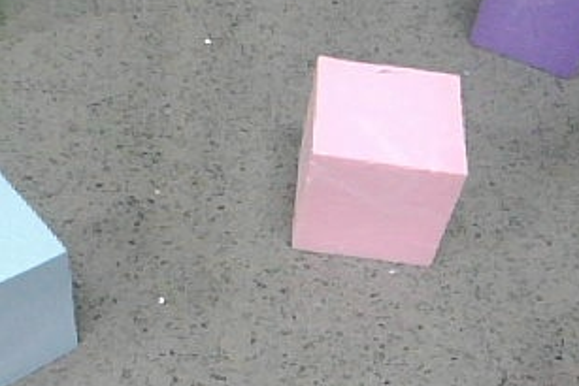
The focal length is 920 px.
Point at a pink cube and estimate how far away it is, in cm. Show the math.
Location: (383, 142)
Endpoints: (370, 257), (397, 69)
Apparent size = sqrt((397 - 370)^2 + (257 - 69)^2) = 190 px
True size ≈ 8.0 cm
Distance = focal length * true size / apparent size = 920 * 8.0 / 190 = 38.7 cm
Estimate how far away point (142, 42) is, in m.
0.47
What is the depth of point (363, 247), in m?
0.40
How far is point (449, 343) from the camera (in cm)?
38.5
